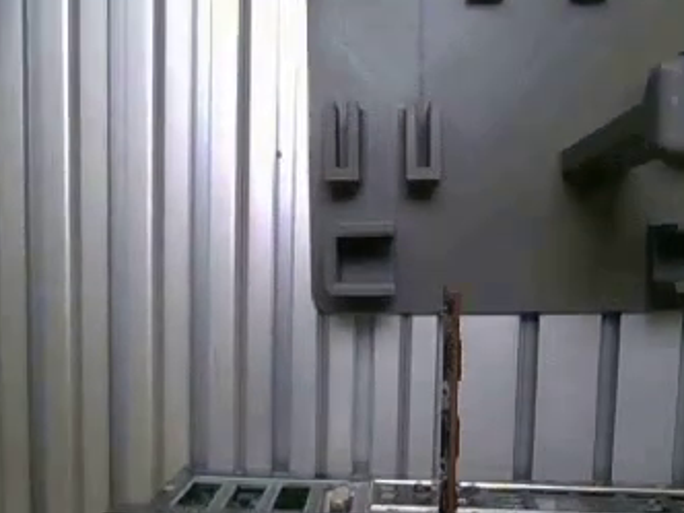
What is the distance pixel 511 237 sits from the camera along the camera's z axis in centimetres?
38.0

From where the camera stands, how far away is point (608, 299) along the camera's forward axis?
378 mm

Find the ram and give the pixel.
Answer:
[448, 394]

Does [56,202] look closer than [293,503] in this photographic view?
No

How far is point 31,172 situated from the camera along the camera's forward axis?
1.313 ft

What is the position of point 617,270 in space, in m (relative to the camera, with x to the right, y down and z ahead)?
(0.129, 0.007, 0.378)

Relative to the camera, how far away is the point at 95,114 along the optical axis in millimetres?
397

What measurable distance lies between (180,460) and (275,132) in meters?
0.163

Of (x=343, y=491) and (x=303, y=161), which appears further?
(x=303, y=161)

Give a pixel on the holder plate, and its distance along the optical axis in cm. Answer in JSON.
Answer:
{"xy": [526, 83], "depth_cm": 38.0}

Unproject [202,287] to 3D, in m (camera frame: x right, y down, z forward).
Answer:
(-0.066, 0.015, 0.393)

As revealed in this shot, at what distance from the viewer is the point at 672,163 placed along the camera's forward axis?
0.376 meters

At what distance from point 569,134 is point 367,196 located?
0.319 ft

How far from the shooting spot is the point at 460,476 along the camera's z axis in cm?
38.4

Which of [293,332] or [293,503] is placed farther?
[293,332]

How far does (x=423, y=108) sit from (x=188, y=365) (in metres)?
0.164

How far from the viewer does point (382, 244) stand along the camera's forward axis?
0.370 meters

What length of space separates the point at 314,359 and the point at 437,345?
6.0 centimetres

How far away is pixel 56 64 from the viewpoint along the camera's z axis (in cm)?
39.8
